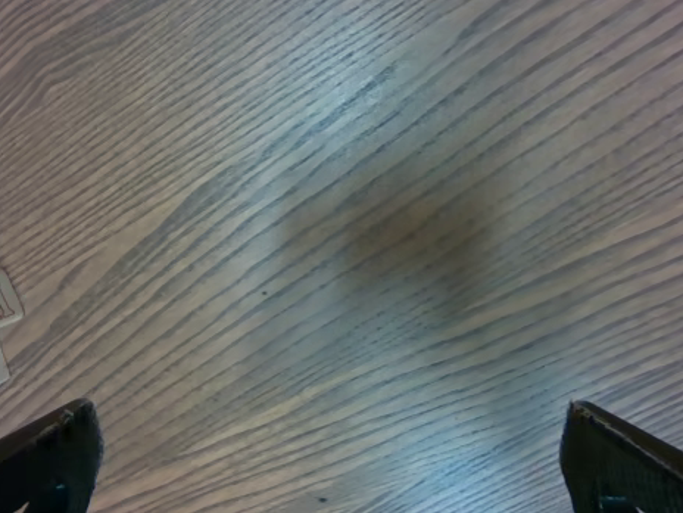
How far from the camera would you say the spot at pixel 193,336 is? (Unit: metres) 0.255 metres
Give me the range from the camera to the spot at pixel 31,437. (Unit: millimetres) 74 millimetres
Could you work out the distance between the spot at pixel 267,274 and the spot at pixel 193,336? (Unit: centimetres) 5.5 centimetres
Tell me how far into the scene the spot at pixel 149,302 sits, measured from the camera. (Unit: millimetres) 254 millimetres
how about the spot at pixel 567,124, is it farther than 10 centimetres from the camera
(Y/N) Y
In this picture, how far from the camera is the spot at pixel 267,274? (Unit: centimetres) 24.4 centimetres
